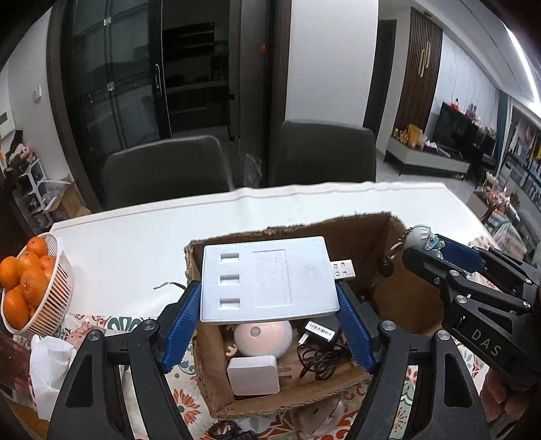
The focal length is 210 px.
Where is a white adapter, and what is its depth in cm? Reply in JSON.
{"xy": [273, 280], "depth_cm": 10.8}
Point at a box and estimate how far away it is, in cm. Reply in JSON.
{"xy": [404, 298], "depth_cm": 20.8}
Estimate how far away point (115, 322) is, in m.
0.247
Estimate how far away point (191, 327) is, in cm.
8.9
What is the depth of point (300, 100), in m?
1.071
